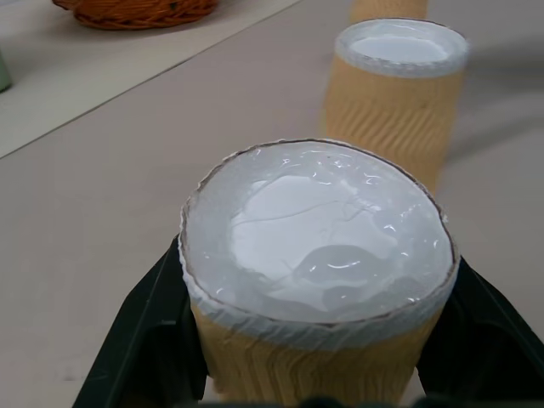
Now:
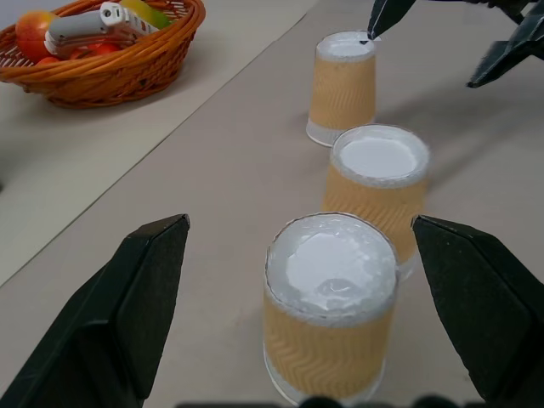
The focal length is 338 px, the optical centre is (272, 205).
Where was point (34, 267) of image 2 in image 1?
[16, 155]
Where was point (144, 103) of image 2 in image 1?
[170, 30]
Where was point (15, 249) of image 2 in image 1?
[4, 138]
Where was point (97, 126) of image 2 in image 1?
[118, 45]
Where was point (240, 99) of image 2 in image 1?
[270, 36]
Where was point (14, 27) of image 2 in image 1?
out of view
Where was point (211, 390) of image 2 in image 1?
hidden
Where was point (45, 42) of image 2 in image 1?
out of view
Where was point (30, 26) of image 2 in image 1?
out of view
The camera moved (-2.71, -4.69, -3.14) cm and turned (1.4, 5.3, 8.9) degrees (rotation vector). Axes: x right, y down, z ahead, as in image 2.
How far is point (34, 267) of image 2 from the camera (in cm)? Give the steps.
Match in image 1: (16, 155)
Lens distortion: small
With the camera's turn undone = (16, 155) rotated by (-1.4, -5.3, -8.9) degrees = (-41, 206)
Disparity in x = -41 - 34 = -75 px
Pixels from centre = -41 - 272 = -313 px
Depth = (focal length * move right - pixels from centre * move ahead) / disparity = (338 * (-2.71) - (-313) * (-3.14)) / (-75) = (-915.98 - 982.82) / (-75) = -1898.8 / (-75) = 25.3 cm
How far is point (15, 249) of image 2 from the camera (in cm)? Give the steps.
Match in image 1: (4, 138)
Lens distortion: too large to triangulate
Estimated depth: about 26.5 cm
